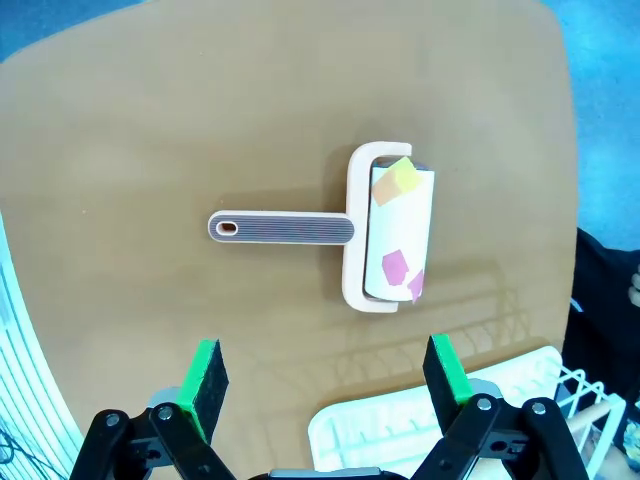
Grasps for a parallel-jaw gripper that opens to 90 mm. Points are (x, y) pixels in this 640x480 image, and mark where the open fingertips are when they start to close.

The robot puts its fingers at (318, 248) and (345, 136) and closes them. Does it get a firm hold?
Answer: Yes

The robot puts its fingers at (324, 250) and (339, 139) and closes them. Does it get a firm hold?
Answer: Yes

